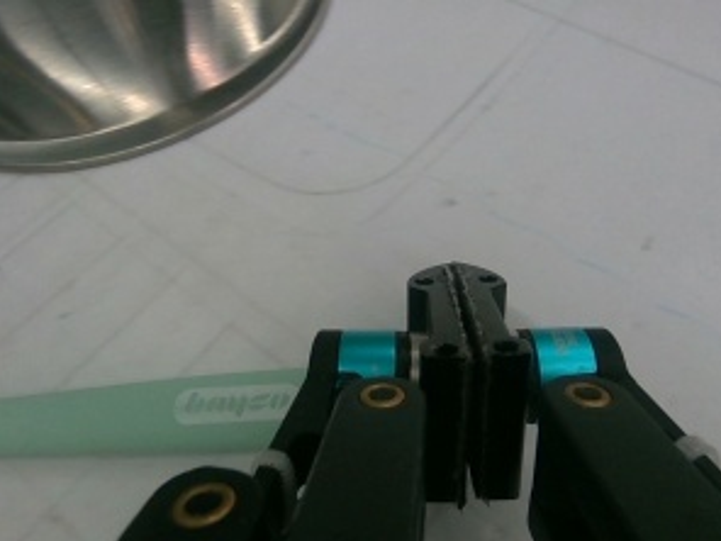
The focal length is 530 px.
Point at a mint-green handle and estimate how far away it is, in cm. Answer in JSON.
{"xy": [208, 413], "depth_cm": 9.6}
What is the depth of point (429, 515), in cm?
9.6
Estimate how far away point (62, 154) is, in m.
0.140
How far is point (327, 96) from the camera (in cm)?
14.9
